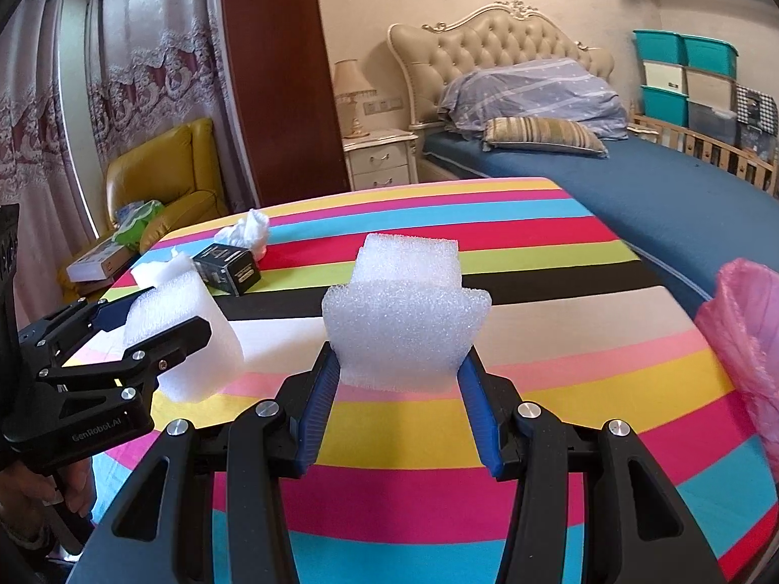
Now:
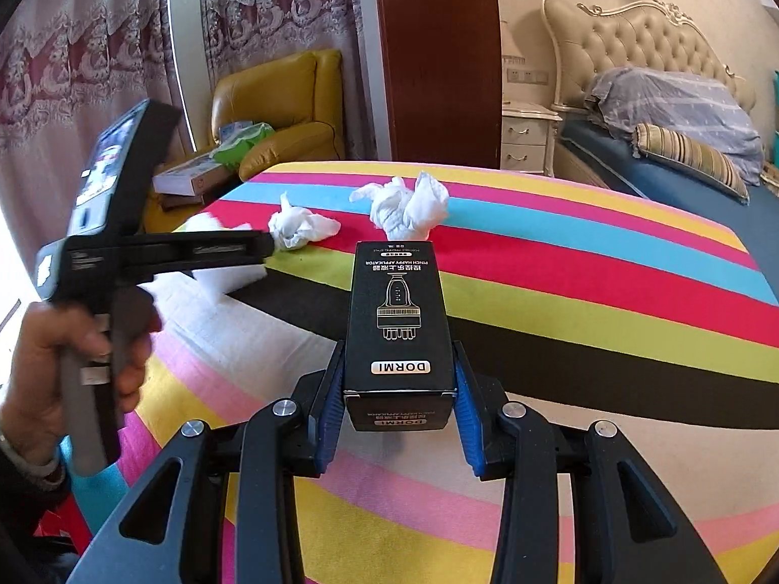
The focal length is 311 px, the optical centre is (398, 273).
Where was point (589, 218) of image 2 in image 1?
[390, 207]
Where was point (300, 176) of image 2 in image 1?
[187, 236]
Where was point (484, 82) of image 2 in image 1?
[324, 126]
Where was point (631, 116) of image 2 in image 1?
[481, 115]
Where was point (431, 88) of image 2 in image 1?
[281, 141]
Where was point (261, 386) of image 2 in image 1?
hidden
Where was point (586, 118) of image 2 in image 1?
[444, 129]
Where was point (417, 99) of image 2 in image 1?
[272, 153]
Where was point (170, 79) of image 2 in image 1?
[67, 169]
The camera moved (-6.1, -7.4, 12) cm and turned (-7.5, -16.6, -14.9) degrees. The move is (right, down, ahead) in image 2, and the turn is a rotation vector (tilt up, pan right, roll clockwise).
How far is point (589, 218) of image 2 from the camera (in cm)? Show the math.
Same point in image 1: (390, 207)
Lens distortion: too large to triangulate
Estimated depth ~ 28.1 cm
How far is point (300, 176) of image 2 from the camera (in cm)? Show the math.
Same point in image 1: (187, 236)
Lens distortion: too large to triangulate
Estimated depth ~ 46.6 cm
